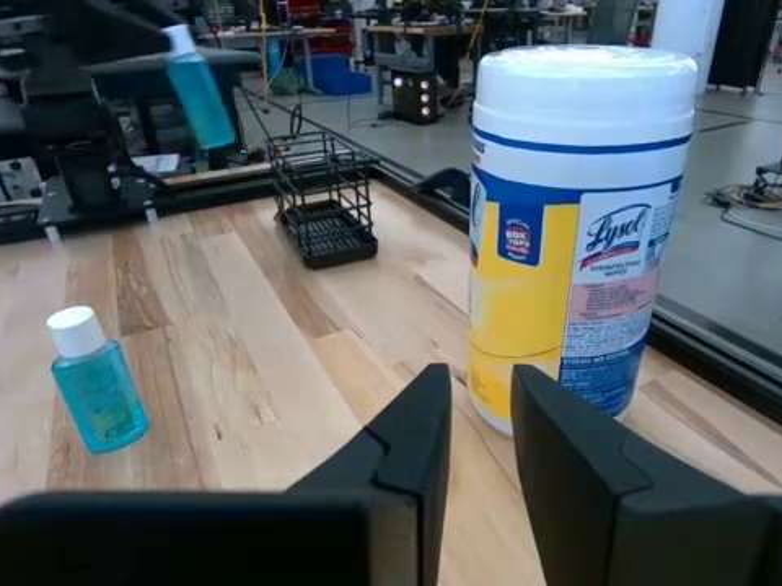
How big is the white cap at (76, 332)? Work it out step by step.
True size ≈ 2.7 cm
Opposite edges: (66, 310), (86, 354)
Size in pixels = √((86 − 66)² + (354 − 310)²) = 48 px
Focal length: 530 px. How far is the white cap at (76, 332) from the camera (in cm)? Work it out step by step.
Depth = focal length × true size / size in pixels = 530 × 2.7 / 48 = 29.8 cm
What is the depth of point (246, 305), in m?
0.473
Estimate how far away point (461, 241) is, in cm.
58.9
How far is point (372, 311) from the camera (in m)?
0.461
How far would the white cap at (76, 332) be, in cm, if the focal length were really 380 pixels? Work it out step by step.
Depth = focal length × true size / size in pixels = 380 × 2.7 / 48 = 21.4 cm
